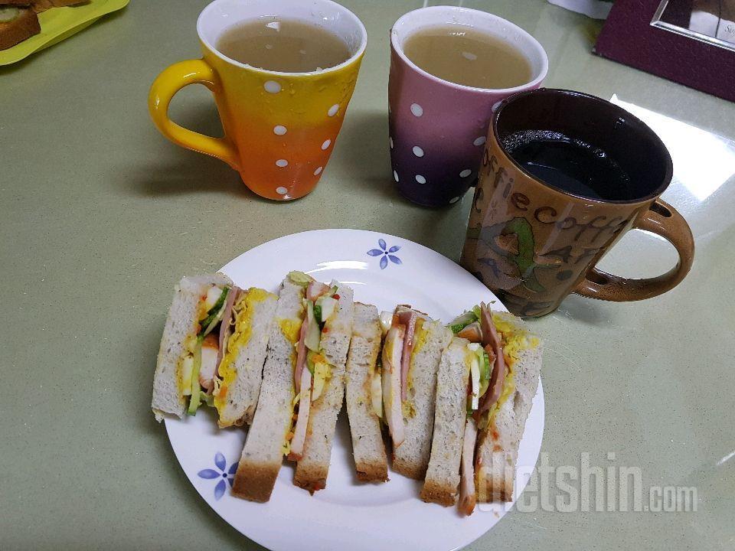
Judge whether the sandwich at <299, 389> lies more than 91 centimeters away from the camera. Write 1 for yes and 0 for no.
0

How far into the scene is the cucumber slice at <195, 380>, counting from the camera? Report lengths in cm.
36 centimeters

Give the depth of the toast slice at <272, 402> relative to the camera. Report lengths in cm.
37 centimeters

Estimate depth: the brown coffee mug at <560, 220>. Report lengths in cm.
38 centimeters

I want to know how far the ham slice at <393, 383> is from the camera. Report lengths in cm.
38 centimeters

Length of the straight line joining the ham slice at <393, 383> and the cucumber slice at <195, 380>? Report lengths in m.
0.10 meters

